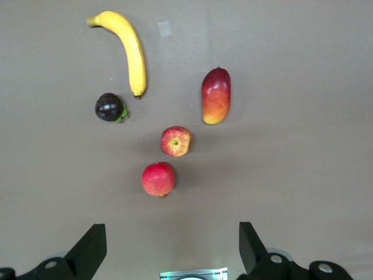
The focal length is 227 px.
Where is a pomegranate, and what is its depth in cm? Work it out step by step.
Position in the image: (159, 180)
Opposite edges: (141, 179), (174, 179)
Span in the image = 174 - 141 = 33 px
Actual span ~ 7.7 cm
Distance from the camera = focal length * actual span / span in the image = 227 * 7.7 / 33 = 53.0 cm
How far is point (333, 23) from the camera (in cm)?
48.3
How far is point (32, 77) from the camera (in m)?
0.512
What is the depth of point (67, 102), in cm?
52.7
